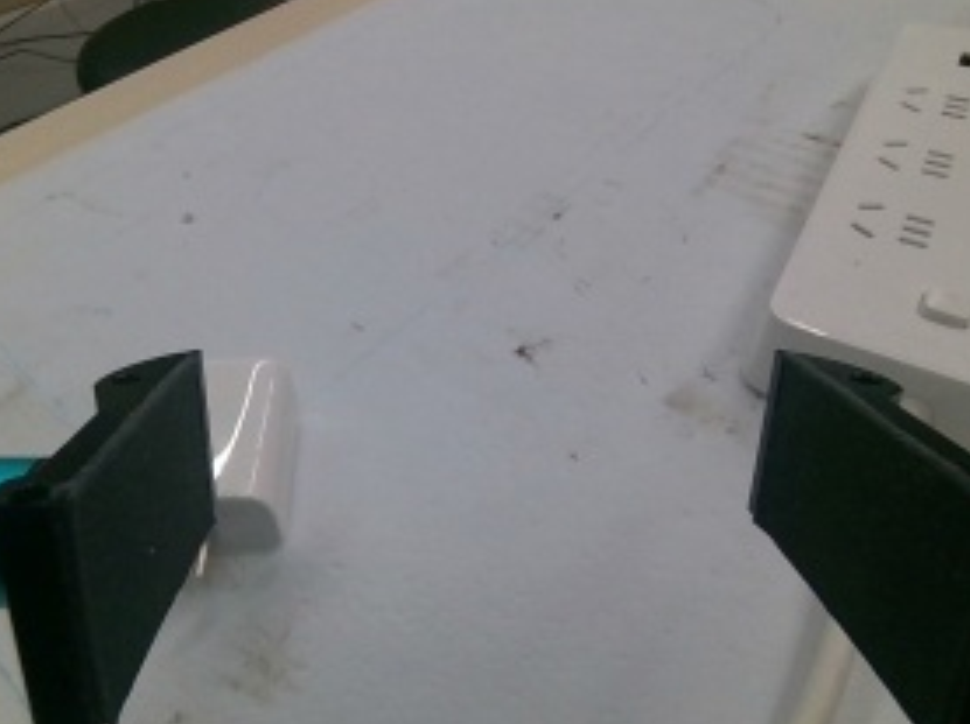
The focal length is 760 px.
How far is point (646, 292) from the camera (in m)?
0.266
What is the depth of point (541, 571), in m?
0.197
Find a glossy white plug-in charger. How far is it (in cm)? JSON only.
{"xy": [250, 386], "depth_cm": 21.0}
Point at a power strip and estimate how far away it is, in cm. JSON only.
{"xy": [954, 285], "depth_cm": 21.7}
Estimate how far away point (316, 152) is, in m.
0.341
